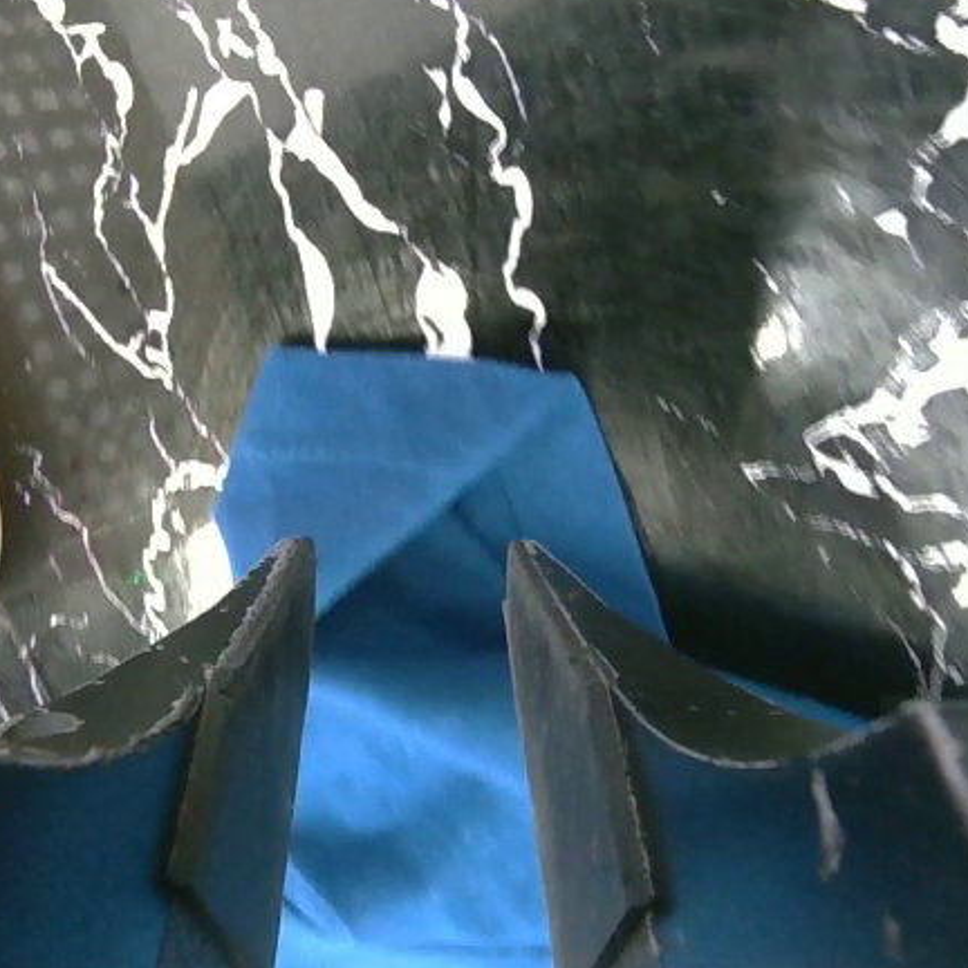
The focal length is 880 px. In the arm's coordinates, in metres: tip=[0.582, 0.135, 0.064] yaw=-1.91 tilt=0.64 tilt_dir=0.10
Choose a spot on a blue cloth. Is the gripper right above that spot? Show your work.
Blue cloth: at (415, 464)
Going straight down, the gripper lands at: (450, 499)
Offset right in the image ≈ -0.008 m
Offset up in the image ≈ 0.006 m
Image right, in the arm's axes = (cos(yaw), sin(yaw)) = (cos(-1.91), sin(-1.91)) = (-0.333, -0.943)
Image up, in the arm's axes = (-sin(yaw), cos(yaw)) = (0.943, -0.333)
Move = offset right · image right + offset up · image up = -0.008 · (-0.333, -0.943) + 0.006 · (0.943, -0.333) = (0.008, 0.006) m
Target = tip + move = (0.582, 0.135) + (0.008, 0.006) = (0.590, 0.141) m
Length of the move = √(0.008² + 0.006²) = 0.010 m
Lined up (within 0.02 m)? 0.010 < 0.02, so yes
